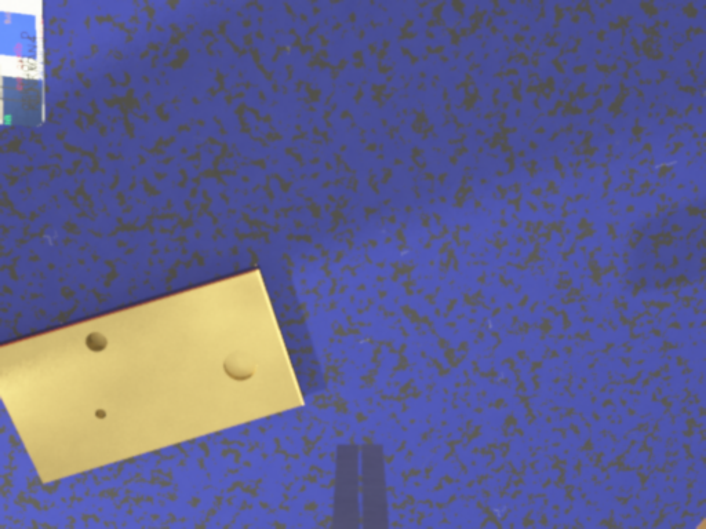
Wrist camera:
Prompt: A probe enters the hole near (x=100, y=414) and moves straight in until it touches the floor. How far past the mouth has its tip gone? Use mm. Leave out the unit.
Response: 3

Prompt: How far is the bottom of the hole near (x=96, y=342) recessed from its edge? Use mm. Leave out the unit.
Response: 6

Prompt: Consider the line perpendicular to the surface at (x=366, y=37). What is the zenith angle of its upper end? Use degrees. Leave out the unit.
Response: 0

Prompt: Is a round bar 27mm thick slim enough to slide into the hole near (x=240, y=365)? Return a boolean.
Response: False

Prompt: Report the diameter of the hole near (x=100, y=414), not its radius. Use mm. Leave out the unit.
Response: 4

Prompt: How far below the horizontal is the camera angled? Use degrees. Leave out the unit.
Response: 75

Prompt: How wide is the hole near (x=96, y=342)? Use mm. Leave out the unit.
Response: 8

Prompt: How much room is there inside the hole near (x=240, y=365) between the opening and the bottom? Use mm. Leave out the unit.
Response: 4

